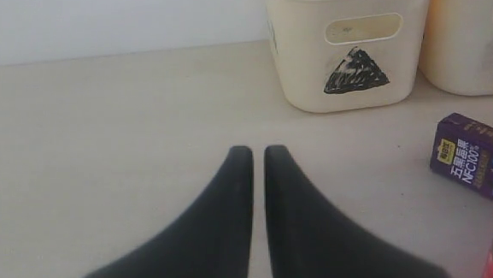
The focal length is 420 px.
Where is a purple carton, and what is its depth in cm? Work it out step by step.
Location: (473, 157)
Endpoints: (461, 184), (484, 124)
Apparent size = √((484 - 461)² + (184 - 124)²) = 64 px
True size ≈ 5.6 cm
Distance from the camera = focal length × true size / apparent size = 420 × 5.6 / 64 = 36.8 cm
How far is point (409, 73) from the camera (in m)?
0.481
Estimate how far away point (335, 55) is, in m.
0.446
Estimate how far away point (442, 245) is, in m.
0.326
